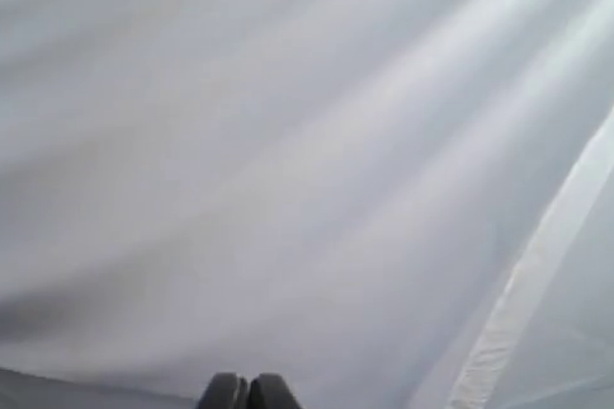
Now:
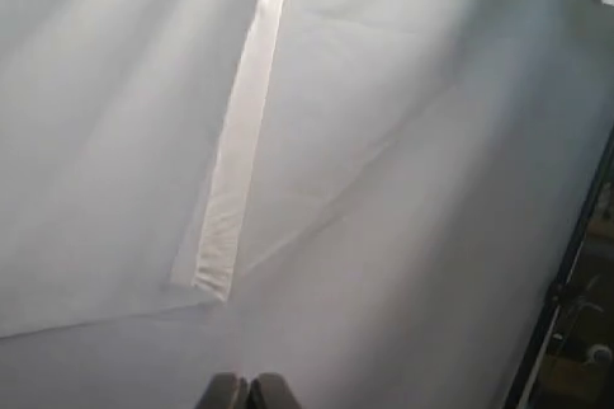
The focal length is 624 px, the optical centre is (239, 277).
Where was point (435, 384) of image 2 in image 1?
out of view
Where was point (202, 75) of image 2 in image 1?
[502, 188]
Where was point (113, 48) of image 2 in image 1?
[401, 147]
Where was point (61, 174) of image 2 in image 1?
[312, 265]
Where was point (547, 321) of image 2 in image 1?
out of view
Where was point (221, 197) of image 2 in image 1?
[491, 328]
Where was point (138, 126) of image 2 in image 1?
[410, 232]
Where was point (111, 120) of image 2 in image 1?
[379, 220]
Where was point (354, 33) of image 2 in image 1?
out of view
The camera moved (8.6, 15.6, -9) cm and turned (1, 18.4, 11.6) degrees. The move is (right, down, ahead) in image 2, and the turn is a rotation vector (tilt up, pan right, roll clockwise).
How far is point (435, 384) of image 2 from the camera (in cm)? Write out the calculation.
Match in image 1: out of view, so can't triangulate
Depth ≈ 105.2 cm
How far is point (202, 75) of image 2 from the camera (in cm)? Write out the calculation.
Match in image 1: (502, 188)
Lens distortion: small
Without the rotation = (502, 188) rotated by (-1, -18.4, -11.6) degrees = (269, 177)
Disparity in y = 177 - 75 = 102 px
Pixels from centre = 177 - 277 = -100 px
Depth = (focal length * move down - pixels from centre * move ahead) / disparity = (624 * 15.6 - (-100) * (-9)) / 102 = (9734.4 - 900) / 102 = 8834.4 / 102 = 86.6 cm
